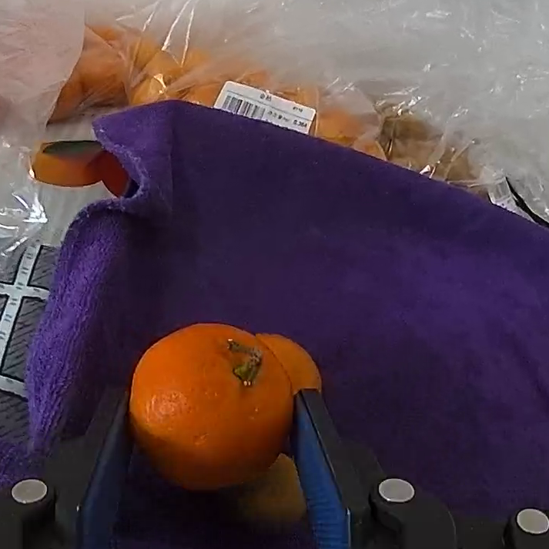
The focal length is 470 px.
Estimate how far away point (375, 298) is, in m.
0.21
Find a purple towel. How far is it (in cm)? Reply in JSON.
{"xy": [460, 331], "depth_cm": 21.6}
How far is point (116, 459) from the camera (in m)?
0.09
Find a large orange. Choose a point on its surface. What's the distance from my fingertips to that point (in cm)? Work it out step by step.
Where the fingertips would meet: at (210, 403), depth ≈ 13.1 cm
Large orange: at (212, 393), depth ≈ 9.6 cm
Forward = object depth - fingertip depth = 9.6 - 13.1 = -3.5 cm
Right of the fingertips ≈ 0.0 cm
Down from the fingertips ≈ -1.1 cm
Straight-line distance = √(forward² + right² + down²) = √((-3.5)² + 0.0² + (-1.1)²) = 3.7 cm
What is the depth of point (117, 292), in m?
0.15
